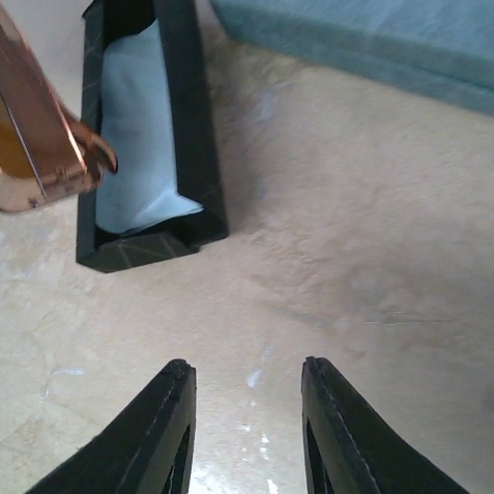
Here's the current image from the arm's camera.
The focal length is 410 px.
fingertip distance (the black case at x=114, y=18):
24 centimetres
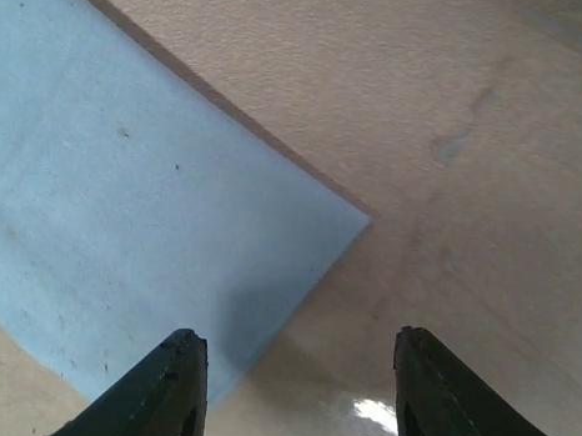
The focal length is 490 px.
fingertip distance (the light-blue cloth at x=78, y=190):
6 centimetres
